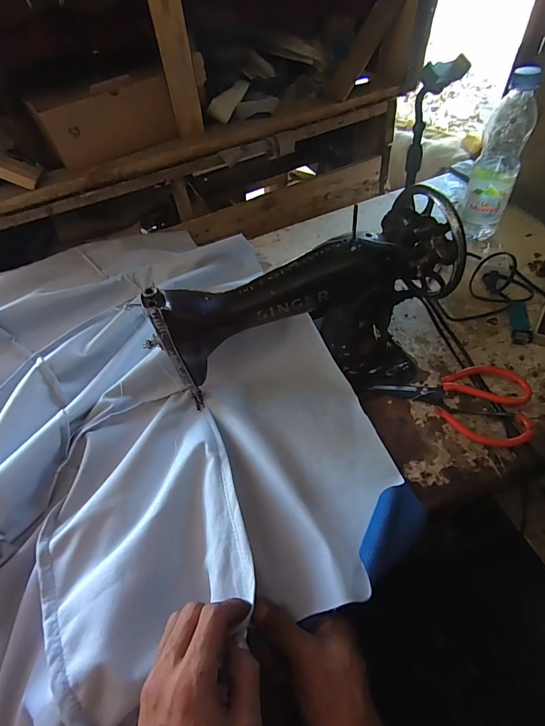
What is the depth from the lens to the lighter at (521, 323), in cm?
52.6
